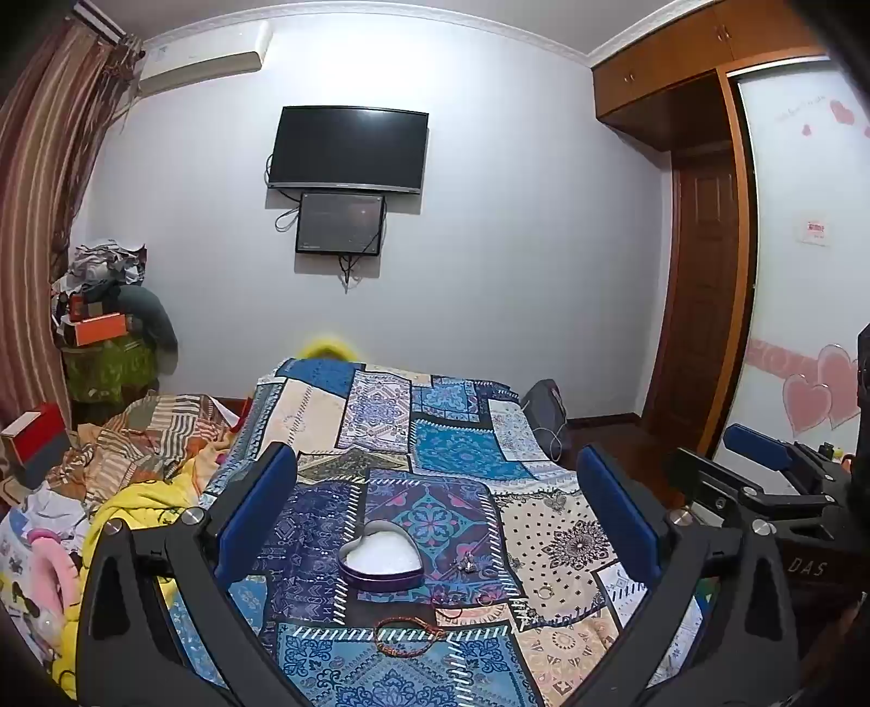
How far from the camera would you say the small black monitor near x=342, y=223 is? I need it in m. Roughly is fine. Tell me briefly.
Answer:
Roughly 1.40 m.
